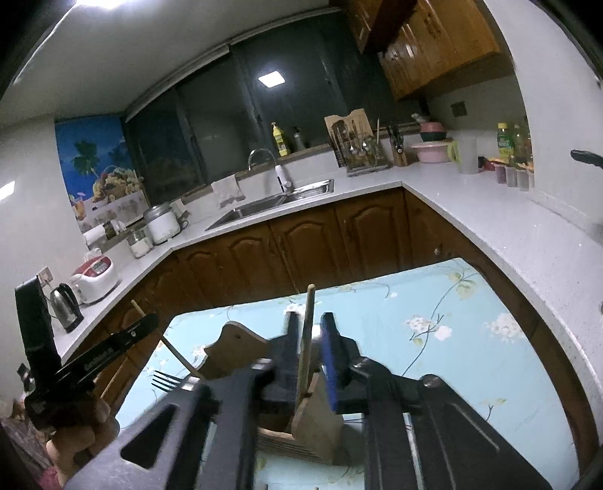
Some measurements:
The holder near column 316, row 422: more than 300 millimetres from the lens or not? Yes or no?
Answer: No
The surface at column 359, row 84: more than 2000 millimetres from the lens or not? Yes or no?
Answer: No
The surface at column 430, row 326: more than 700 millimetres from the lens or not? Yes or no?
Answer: No
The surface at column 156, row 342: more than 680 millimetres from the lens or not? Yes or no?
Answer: Yes
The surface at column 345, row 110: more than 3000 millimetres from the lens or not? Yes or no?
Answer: No
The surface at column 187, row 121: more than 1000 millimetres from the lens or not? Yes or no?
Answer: Yes
